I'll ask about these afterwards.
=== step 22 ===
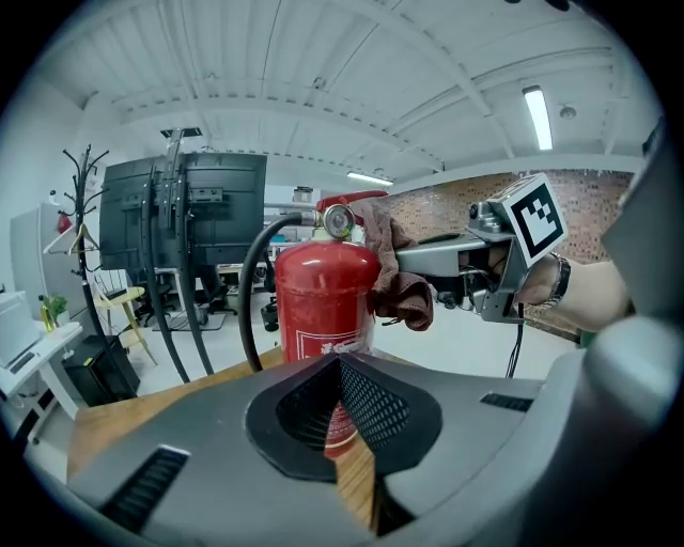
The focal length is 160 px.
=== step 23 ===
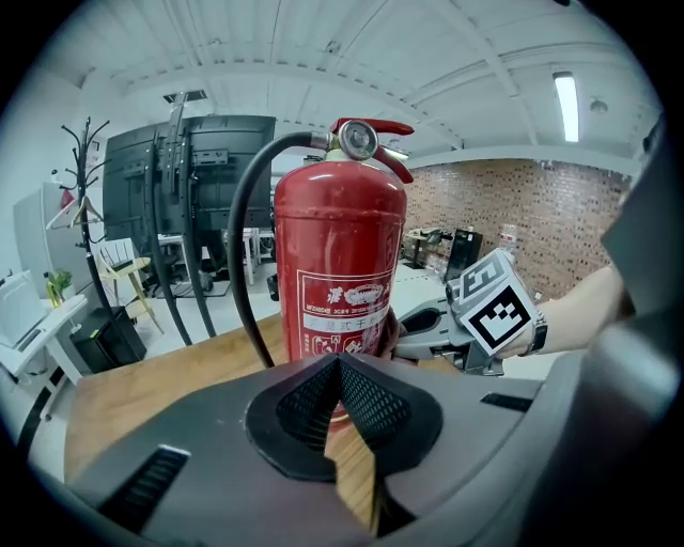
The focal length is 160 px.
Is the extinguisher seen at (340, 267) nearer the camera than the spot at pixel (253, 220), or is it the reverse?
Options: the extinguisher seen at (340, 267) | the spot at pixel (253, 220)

the extinguisher seen at (340, 267)

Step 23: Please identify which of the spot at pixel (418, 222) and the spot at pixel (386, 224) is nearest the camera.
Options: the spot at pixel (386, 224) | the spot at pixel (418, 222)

the spot at pixel (386, 224)

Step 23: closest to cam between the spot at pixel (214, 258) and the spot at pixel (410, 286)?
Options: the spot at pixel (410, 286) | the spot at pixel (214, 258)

the spot at pixel (214, 258)

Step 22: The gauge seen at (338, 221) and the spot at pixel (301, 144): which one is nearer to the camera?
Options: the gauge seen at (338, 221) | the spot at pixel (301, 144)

the gauge seen at (338, 221)

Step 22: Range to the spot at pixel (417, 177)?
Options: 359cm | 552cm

359cm

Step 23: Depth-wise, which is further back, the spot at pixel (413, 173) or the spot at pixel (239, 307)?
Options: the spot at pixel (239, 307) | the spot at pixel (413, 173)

the spot at pixel (413, 173)

